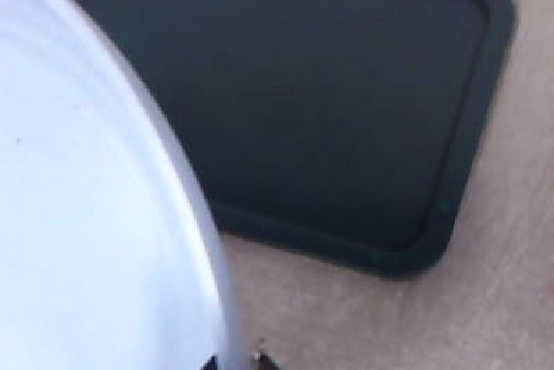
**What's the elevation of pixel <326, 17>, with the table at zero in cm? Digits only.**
0.0

